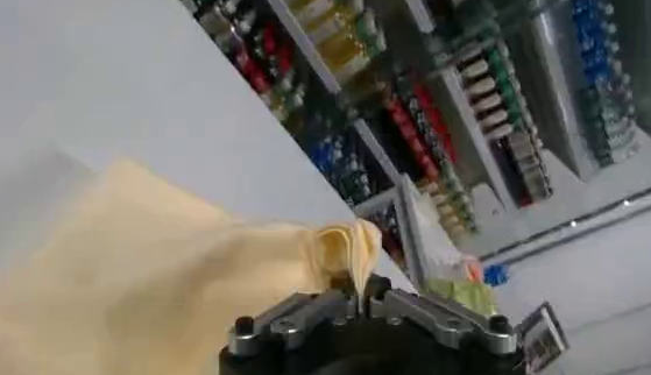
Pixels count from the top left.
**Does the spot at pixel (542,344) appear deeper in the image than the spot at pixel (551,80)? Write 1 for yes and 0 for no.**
0

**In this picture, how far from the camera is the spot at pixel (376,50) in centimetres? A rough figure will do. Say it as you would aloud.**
one hundred twenty-seven centimetres

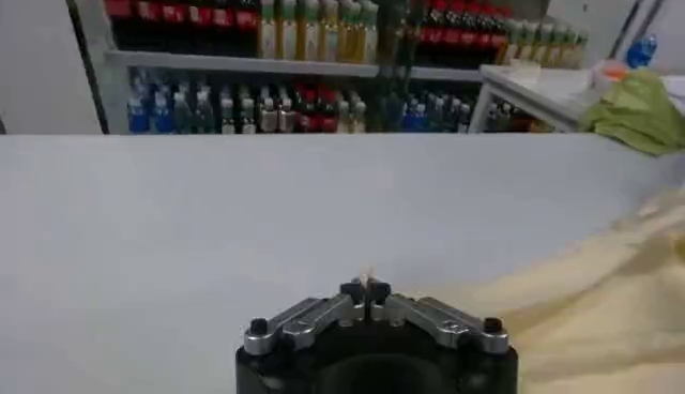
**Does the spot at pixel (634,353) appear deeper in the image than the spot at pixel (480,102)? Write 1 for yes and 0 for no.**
0

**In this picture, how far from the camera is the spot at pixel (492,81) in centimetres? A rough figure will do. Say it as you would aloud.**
one hundred twenty-three centimetres

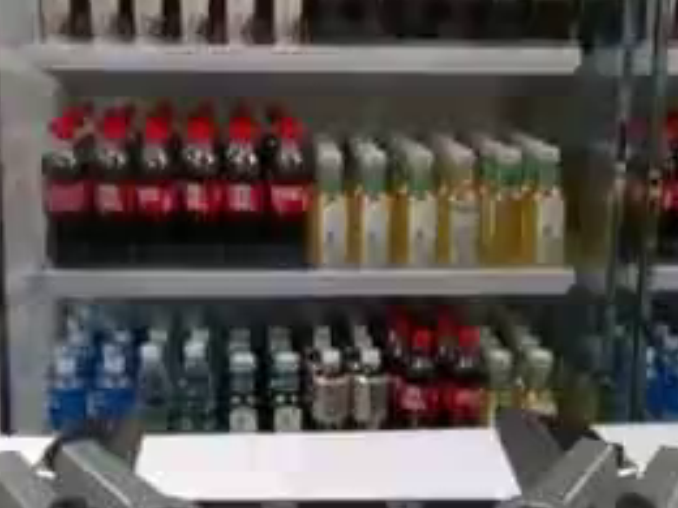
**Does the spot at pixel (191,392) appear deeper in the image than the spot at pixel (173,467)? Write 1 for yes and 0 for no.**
1

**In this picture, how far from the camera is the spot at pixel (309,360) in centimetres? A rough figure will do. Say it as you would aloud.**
one hundred fifty centimetres

